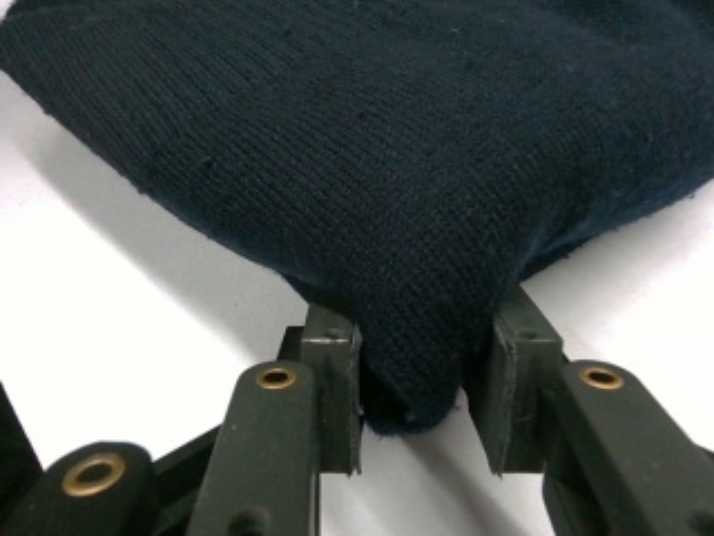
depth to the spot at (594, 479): 5.3 cm.
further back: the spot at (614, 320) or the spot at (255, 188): The spot at (614, 320).
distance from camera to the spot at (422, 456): 10.0 cm.
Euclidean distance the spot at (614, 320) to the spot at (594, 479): 7.6 cm.
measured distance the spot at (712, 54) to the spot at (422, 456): 11.4 cm.
